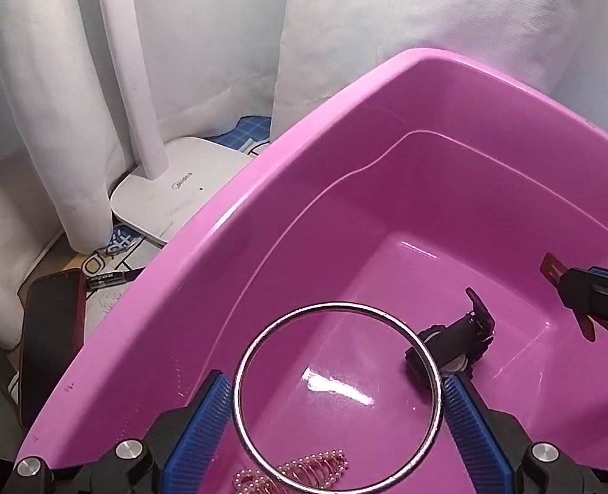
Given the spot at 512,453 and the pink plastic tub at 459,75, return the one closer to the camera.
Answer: the spot at 512,453
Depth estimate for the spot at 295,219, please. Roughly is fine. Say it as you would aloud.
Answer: eighteen centimetres
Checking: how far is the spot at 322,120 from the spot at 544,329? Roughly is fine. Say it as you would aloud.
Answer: twenty-nine centimetres
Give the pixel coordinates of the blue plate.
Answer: can't see any blue plate
